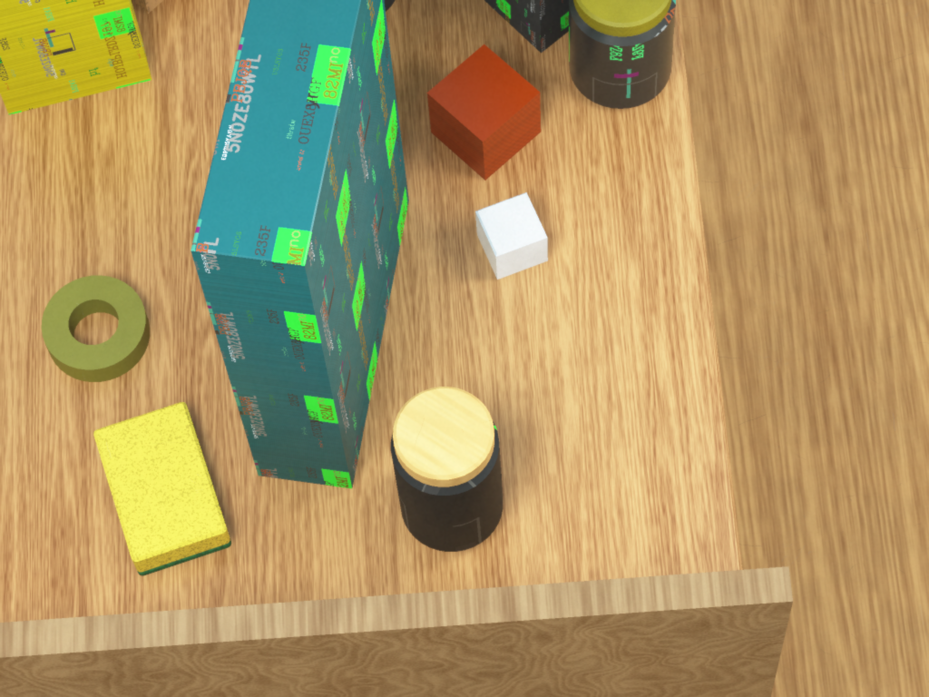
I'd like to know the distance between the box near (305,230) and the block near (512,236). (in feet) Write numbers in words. one foot
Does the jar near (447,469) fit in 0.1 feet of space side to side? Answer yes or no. no
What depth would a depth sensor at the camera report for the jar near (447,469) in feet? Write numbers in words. five feet
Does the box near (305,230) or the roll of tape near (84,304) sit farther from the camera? the roll of tape
